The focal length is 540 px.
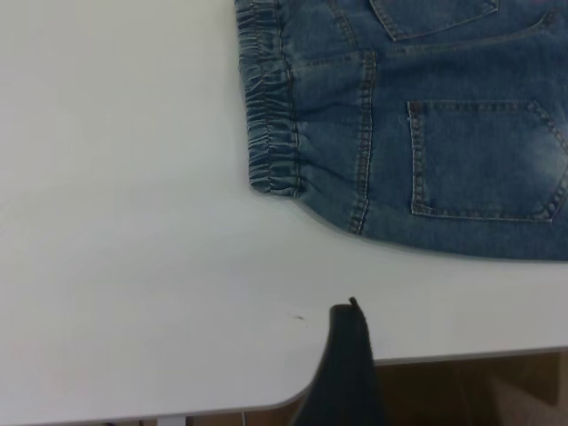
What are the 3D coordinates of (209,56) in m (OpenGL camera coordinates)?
(-0.080, 0.160, -0.536)

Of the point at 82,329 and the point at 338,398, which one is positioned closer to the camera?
the point at 338,398

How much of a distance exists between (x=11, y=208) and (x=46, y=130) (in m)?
0.083

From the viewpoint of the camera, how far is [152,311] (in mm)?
416

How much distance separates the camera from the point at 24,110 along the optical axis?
1.690 feet

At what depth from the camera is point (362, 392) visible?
0.297 ft

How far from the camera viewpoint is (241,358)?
395mm

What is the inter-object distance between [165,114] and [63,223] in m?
0.135

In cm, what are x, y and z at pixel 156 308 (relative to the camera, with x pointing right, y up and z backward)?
(-10.2, -6.8, -41.7)

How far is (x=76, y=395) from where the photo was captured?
384 millimetres

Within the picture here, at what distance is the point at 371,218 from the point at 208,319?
0.148 metres

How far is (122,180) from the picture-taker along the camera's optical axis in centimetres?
47.6

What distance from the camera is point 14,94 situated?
20.64 inches

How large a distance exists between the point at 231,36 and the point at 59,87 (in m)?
0.173

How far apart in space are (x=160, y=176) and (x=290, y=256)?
0.456ft

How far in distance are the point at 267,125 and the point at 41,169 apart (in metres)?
0.205

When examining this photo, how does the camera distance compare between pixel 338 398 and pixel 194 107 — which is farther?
pixel 194 107

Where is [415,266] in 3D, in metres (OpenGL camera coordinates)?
(0.098, -0.037, -0.425)

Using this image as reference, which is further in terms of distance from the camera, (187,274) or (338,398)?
(187,274)

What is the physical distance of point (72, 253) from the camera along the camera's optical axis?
17.42 inches

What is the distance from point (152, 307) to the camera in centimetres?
41.7
